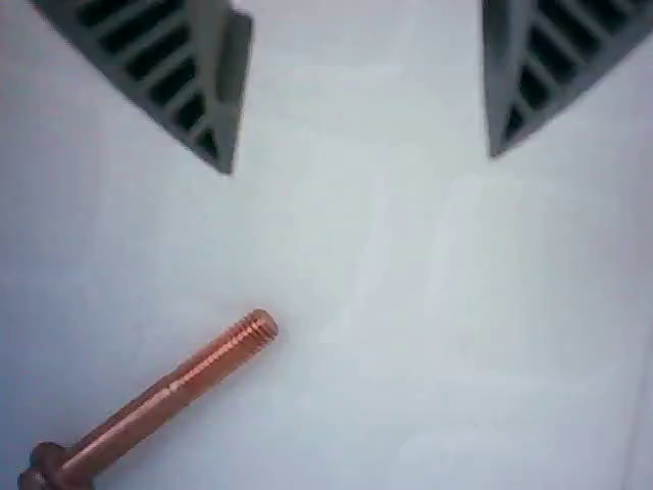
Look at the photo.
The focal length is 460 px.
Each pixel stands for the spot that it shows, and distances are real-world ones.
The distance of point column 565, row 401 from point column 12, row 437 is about 28 centimeters.
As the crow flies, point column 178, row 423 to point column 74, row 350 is 7 centimeters.
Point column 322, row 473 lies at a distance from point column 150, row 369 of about 10 centimeters.
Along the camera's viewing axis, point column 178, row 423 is 24 centimeters out.
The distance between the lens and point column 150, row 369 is 24 centimeters.
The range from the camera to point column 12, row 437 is 24 centimeters.
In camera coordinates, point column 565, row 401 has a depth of 23 centimeters.
